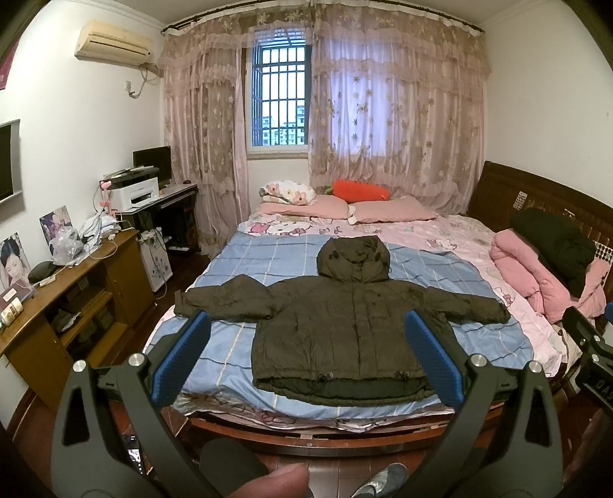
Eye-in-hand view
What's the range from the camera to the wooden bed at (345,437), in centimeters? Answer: 56.1 cm, roughly.
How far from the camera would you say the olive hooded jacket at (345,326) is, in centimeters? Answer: Close to 69.0 cm.
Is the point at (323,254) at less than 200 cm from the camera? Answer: Yes.
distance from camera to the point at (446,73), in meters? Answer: The camera is 1.427 m from the point at (446,73).
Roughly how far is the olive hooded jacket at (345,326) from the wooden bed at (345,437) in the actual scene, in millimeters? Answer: They're about 393 mm apart.
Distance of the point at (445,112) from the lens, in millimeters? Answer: Close to 1605 mm.
